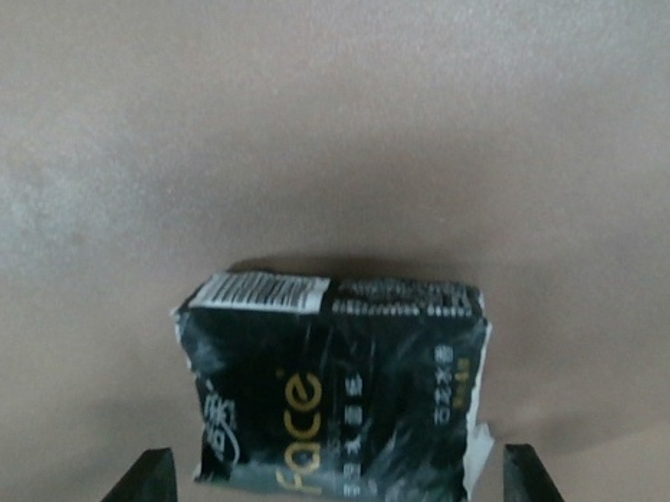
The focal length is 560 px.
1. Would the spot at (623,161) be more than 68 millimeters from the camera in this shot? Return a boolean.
true
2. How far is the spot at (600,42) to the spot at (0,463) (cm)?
roughly 21.5 centimeters
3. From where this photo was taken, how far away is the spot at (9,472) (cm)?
roughly 18.7 centimeters
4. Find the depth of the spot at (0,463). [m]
roughly 0.186 meters
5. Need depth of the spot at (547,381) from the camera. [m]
roughly 0.150 meters
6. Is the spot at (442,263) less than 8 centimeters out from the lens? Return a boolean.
false
